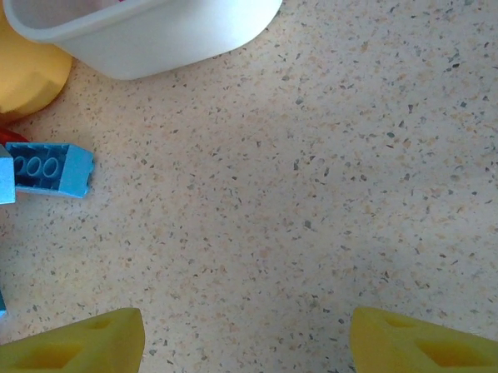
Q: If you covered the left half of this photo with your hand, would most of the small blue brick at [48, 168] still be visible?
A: no
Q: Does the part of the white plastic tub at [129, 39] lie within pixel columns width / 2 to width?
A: no
